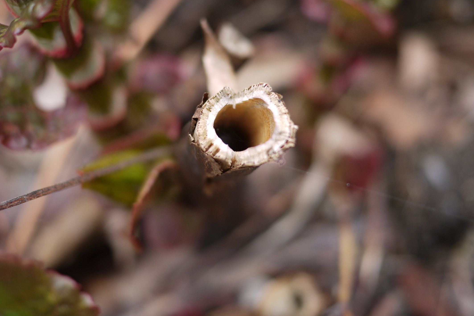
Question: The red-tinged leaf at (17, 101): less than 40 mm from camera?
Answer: no

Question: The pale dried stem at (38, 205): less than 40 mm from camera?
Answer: no

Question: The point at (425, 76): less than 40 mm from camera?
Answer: no

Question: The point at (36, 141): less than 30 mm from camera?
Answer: no

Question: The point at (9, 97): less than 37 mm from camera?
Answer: no

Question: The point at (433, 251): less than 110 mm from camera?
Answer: yes

